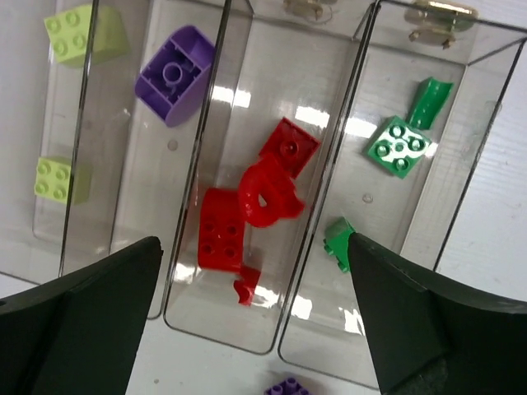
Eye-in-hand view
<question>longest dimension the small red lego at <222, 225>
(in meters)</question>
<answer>About 0.057 metres.</answer>
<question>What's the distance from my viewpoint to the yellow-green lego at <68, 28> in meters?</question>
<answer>About 0.234 metres.</answer>
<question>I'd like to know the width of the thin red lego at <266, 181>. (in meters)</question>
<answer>About 0.040 metres.</answer>
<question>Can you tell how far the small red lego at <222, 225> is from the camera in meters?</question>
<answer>About 0.224 metres.</answer>
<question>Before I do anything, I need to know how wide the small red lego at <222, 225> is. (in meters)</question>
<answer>About 0.032 metres.</answer>
